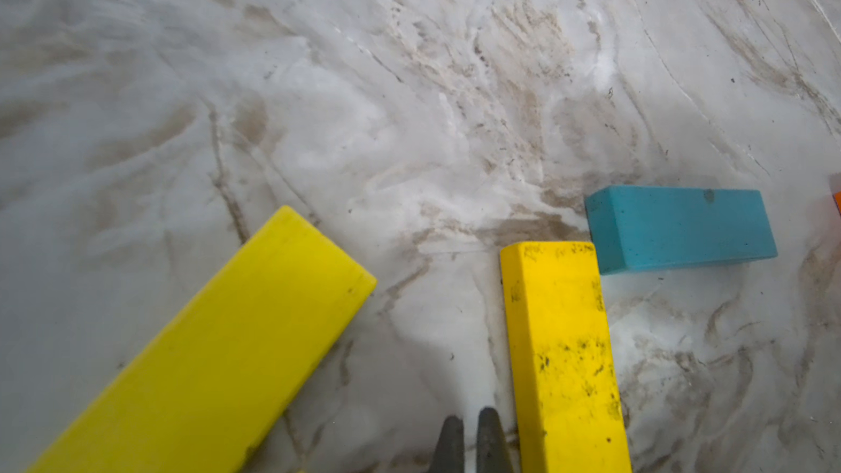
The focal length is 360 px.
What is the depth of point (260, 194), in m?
0.10
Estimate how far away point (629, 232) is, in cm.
12.8
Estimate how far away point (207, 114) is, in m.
0.10
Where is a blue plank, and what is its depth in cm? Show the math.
Pixel: (677, 227)
Edge pixels: (677, 187), (684, 267)
Span in the image = √((684 - 677)² + (267 - 187)²) = 80 px
Actual span ≈ 3.0 cm
Depth = focal length · actual span / span in the image = 360 · 3.0 / 80 = 13.5 cm
